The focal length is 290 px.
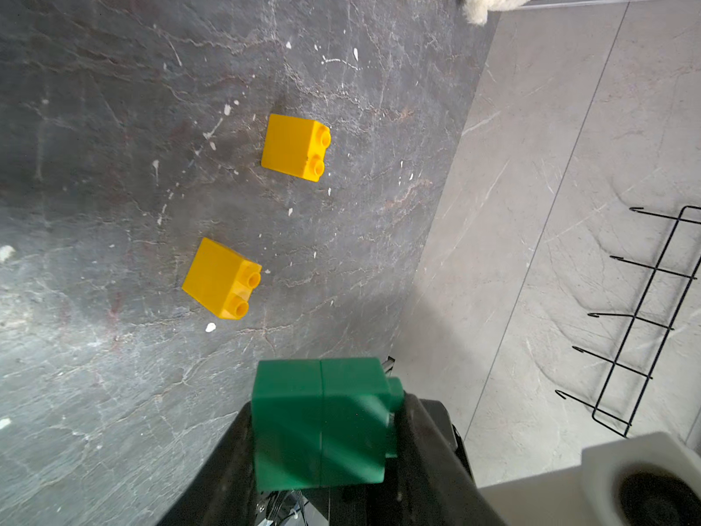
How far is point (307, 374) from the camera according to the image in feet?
0.263

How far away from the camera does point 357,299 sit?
1.281 ft

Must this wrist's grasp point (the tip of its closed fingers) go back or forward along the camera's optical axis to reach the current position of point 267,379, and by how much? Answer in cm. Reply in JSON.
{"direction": "back", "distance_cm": 2.0}

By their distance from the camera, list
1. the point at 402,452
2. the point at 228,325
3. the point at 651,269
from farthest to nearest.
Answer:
the point at 651,269, the point at 228,325, the point at 402,452

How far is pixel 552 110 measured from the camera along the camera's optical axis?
554 mm

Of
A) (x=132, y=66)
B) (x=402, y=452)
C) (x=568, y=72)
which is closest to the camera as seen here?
(x=402, y=452)

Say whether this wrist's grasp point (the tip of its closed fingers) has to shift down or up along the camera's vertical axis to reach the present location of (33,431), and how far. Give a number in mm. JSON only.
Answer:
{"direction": "down", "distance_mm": 25}

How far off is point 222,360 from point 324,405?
0.555 ft

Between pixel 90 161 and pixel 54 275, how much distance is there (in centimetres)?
4.7

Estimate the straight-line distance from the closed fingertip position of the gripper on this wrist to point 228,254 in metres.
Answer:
0.099

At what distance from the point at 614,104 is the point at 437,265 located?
38.1 centimetres

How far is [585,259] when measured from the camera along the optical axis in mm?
531

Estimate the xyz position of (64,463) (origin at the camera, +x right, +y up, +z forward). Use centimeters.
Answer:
(-14.6, -9.6, 14.3)

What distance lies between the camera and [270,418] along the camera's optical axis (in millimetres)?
74

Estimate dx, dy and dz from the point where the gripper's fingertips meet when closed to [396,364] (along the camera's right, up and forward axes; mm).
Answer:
(106, -164, 576)

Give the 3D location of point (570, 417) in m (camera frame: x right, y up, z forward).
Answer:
(0.369, -0.243, 0.536)

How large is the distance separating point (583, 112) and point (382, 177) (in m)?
0.444

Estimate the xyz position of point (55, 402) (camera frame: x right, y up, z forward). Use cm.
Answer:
(-13.9, -6.2, 13.0)

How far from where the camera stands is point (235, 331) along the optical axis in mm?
217

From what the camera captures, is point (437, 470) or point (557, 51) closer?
point (437, 470)

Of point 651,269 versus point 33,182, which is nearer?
point 33,182

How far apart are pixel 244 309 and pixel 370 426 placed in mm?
101

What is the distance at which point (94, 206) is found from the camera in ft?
0.387

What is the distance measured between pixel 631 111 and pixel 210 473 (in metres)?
0.713

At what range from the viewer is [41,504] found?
140 mm

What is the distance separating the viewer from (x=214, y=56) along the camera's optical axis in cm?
14.0

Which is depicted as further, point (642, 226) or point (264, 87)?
point (642, 226)
